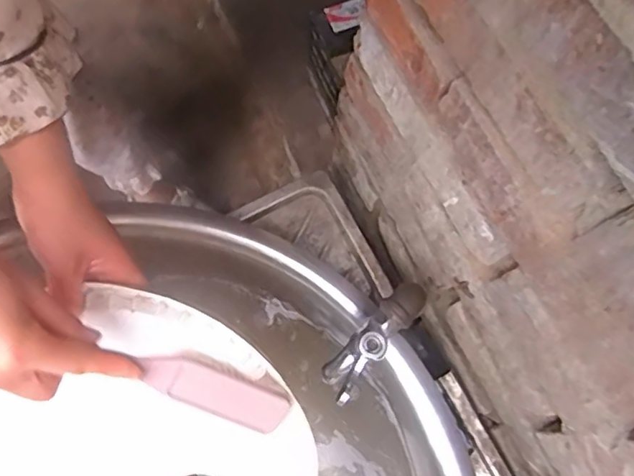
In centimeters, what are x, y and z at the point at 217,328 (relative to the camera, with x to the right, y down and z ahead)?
(-7.6, 6.9, 42.4)

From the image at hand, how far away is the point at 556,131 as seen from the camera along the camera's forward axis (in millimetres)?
321

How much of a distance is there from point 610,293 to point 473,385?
11.36 inches

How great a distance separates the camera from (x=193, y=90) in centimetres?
120.3

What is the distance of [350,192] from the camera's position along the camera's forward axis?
2.387 feet

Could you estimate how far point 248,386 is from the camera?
402mm

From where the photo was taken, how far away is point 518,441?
0.55 meters

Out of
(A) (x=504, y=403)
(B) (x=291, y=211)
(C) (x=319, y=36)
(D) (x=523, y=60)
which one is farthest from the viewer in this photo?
(C) (x=319, y=36)

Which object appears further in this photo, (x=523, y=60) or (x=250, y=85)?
(x=250, y=85)

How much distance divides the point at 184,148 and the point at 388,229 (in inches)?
27.31

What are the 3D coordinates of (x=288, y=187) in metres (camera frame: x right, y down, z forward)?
(-0.034, -0.059, 0.653)

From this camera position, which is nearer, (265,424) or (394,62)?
(265,424)

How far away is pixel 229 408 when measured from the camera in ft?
1.34

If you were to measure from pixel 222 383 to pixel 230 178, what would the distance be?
82.5cm

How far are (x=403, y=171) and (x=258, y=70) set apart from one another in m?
0.69

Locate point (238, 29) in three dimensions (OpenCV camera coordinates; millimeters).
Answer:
(-165, -435, 1163)

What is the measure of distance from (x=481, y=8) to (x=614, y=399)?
25.6cm

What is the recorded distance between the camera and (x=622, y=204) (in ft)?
1.04

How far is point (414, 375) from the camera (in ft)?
1.91

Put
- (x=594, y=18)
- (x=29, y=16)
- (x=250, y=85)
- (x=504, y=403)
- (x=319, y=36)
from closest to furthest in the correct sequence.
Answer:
(x=594, y=18) < (x=29, y=16) < (x=504, y=403) < (x=319, y=36) < (x=250, y=85)

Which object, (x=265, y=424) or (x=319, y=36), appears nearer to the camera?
(x=265, y=424)

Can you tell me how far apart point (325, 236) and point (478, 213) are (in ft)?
0.76

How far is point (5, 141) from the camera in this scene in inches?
14.19
